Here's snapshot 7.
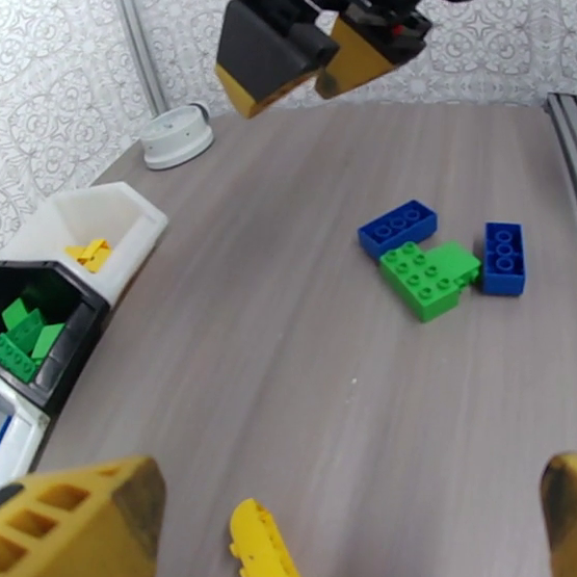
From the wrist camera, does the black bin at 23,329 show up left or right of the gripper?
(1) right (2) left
2
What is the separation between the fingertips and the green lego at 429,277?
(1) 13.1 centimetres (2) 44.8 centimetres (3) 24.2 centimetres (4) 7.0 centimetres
3
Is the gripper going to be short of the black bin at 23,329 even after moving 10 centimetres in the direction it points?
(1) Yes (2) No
1
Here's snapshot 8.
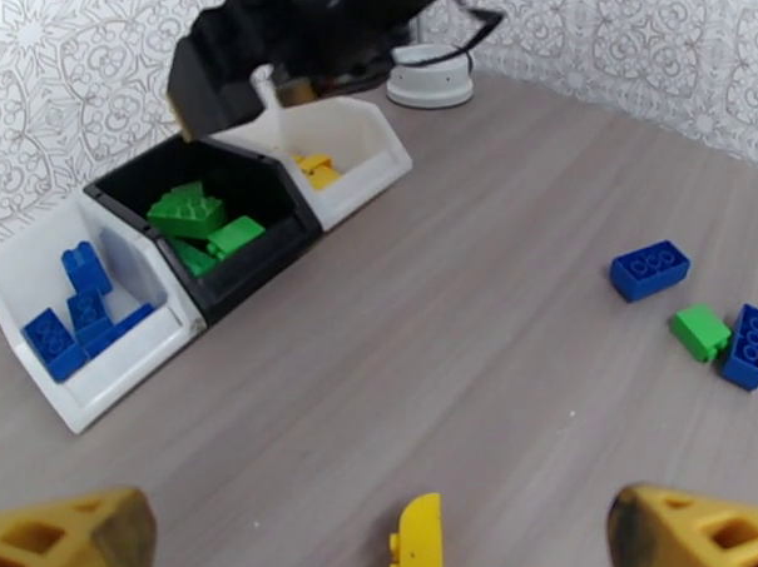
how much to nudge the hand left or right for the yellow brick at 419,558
2.0 centimetres to the right
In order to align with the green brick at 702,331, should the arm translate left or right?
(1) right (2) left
1
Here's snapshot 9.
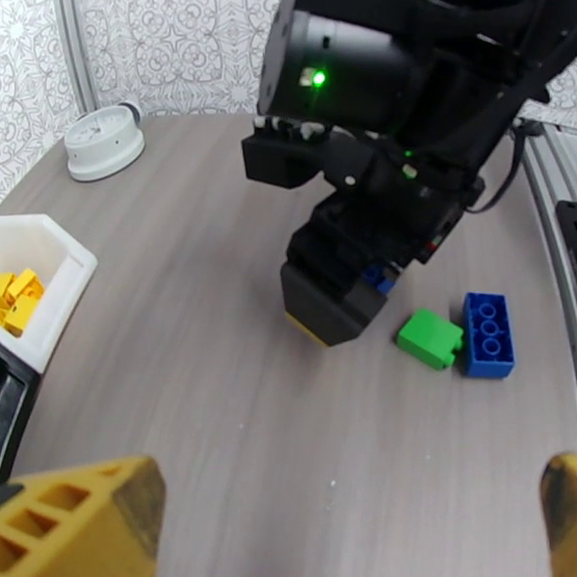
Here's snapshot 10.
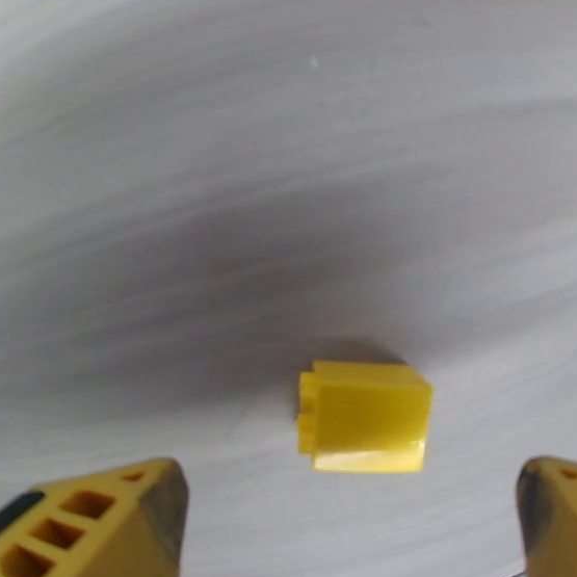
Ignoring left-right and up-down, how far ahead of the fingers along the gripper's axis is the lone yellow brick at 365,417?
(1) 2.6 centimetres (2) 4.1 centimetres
2
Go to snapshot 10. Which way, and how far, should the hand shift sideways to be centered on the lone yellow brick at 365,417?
0.5 centimetres to the right
